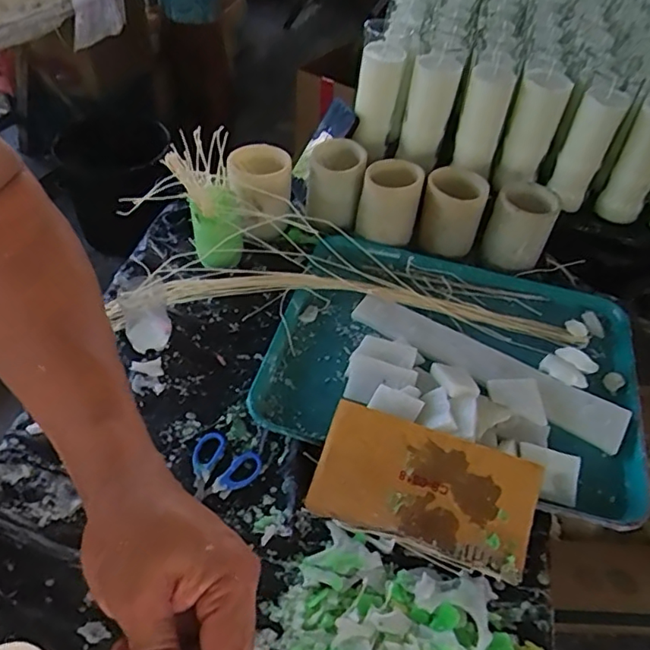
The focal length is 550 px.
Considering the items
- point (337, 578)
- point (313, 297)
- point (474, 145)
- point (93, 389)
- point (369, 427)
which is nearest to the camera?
point (93, 389)

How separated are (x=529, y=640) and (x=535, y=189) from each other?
569mm

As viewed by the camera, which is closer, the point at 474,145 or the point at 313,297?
the point at 313,297

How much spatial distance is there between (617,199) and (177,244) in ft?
2.20

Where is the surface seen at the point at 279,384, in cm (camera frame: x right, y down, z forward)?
(-5.5, 7.3, 67.9)

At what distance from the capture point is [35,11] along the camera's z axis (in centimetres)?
174.8

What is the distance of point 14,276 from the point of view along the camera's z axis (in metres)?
0.35

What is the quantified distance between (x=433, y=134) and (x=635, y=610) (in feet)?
2.54

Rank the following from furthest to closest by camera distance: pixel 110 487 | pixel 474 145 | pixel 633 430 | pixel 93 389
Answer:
pixel 474 145, pixel 633 430, pixel 93 389, pixel 110 487

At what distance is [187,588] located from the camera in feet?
0.91

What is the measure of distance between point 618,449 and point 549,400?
0.09 m

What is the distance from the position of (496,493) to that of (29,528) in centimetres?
46.6

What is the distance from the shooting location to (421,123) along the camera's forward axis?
3.083ft

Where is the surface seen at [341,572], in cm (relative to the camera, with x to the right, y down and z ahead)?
(1.6, 24.0, 53.6)

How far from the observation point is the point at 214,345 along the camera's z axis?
2.396ft

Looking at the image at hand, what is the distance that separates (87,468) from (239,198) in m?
0.53

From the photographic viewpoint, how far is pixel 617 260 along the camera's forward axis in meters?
0.86

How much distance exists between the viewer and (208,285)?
0.77 metres

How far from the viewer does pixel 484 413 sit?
2.100ft

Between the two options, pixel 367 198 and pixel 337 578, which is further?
pixel 367 198

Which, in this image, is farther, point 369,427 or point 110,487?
point 369,427

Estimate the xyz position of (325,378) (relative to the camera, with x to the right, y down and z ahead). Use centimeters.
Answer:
(0.0, 6.7, 68.9)

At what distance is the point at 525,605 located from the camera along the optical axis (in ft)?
1.74
